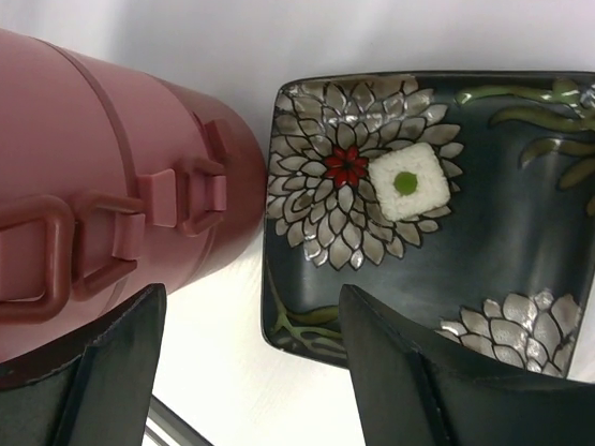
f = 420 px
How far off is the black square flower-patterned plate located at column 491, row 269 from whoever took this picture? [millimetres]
Roughly 257 mm.
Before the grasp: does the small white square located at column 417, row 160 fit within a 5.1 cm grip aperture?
Yes
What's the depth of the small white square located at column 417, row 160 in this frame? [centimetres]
Maybe 24.7 cm.
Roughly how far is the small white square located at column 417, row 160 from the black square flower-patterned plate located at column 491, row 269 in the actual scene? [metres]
0.083 m
